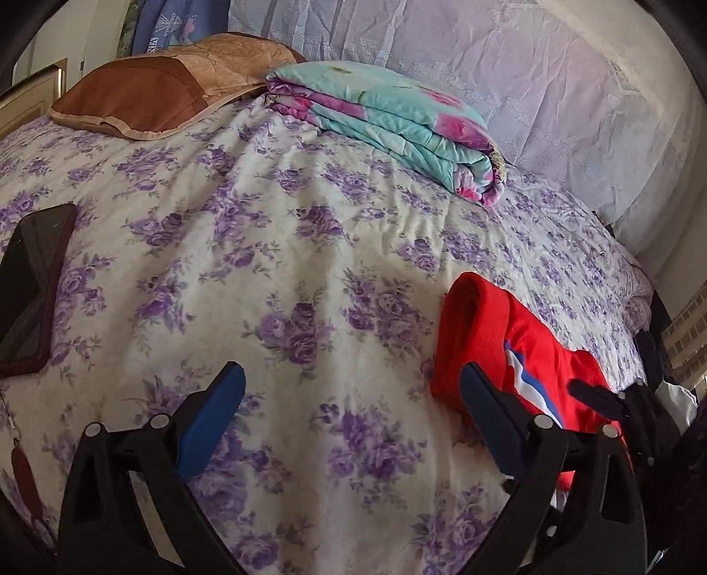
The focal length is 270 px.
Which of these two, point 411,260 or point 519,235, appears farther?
point 519,235

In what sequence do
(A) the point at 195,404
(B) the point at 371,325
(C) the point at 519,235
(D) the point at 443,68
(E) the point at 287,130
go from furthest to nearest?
1. (D) the point at 443,68
2. (C) the point at 519,235
3. (E) the point at 287,130
4. (B) the point at 371,325
5. (A) the point at 195,404

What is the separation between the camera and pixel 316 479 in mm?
105

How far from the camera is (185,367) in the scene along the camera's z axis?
0.389ft

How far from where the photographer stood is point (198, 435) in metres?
0.065

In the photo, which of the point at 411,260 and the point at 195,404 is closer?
the point at 195,404

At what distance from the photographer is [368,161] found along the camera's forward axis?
351 millimetres

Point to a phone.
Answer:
(36, 288)

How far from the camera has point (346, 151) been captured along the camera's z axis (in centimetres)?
34.5

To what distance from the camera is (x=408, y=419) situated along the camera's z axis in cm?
14.6

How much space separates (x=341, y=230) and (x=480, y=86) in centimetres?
72.5

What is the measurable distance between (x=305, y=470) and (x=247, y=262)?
133 millimetres

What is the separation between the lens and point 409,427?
14.2 cm

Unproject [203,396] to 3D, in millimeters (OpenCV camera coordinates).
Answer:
(-51, 36, 79)

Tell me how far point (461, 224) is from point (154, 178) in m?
0.358

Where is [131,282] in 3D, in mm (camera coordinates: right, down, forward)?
(-139, -5, 131)

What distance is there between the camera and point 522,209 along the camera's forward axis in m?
0.599

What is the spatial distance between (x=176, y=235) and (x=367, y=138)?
0.344 meters
